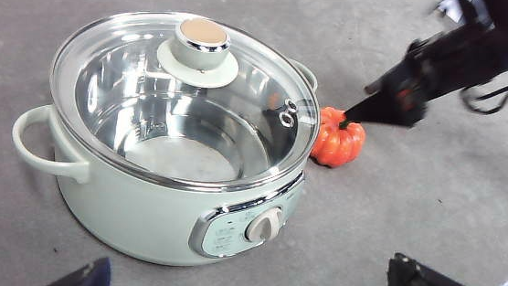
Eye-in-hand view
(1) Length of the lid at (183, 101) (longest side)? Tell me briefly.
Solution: I make the lid at (183, 101) about 0.236 m.
